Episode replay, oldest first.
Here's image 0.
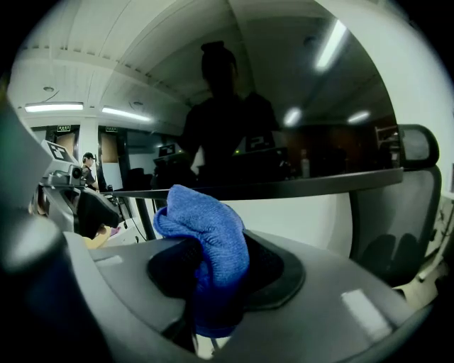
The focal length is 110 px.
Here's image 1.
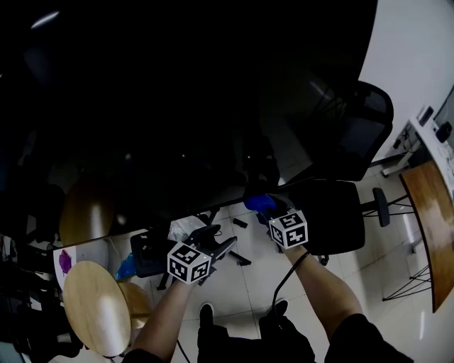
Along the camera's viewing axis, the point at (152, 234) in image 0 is 54.2 centimetres out.
